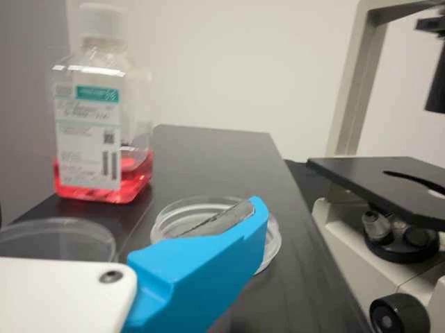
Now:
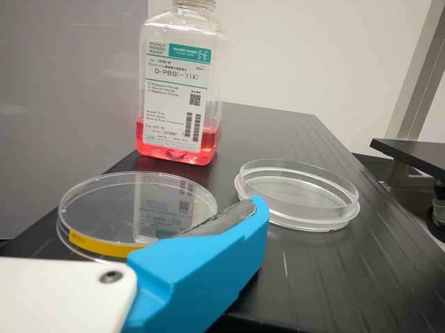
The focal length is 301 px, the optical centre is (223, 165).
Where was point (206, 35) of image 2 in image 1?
[113, 75]
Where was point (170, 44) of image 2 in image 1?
[77, 86]
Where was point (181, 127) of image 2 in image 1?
[98, 167]
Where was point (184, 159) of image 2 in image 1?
[107, 198]
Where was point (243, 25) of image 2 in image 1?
[201, 45]
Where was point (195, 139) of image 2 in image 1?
[114, 177]
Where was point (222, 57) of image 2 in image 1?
[134, 95]
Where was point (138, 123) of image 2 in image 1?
[54, 166]
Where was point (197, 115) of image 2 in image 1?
[113, 153]
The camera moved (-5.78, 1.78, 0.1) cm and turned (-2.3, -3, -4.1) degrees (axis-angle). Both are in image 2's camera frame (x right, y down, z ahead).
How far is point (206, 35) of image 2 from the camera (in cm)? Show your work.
In image 1: (113, 75)
Lens distortion: small
With the camera's turn undone = (113, 75) rotated by (2.3, 3, 4.1) degrees = (136, 56)
Parallax in x = 136 - 206 = -70 px
Pixels from centre = 136 - 223 = -87 px
Depth = (focal length * move right - pixels from centre * move ahead) / parallax = (301 * (-5.78) - (-87) * 0.1) / (-70) = (-1739.78 - (-8.7)) / (-70) = -1731.08 / (-70) = 24.7 cm
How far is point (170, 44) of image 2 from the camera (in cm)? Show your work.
In image 1: (77, 86)
Lens distortion: small
With the camera's turn undone = (77, 86) rotated by (2.3, 3, 4.1) degrees = (101, 65)
Parallax in x = 101 - 170 = -69 px
Pixels from centre = 101 - 223 = -122 px
Depth = (focal length * move right - pixels from centre * move ahead) / parallax = (301 * (-5.78) - (-122) * 0.1) / (-69) = (-1739.78 - (-12.2)) / (-69) = -1727.58 / (-69) = 25.0 cm
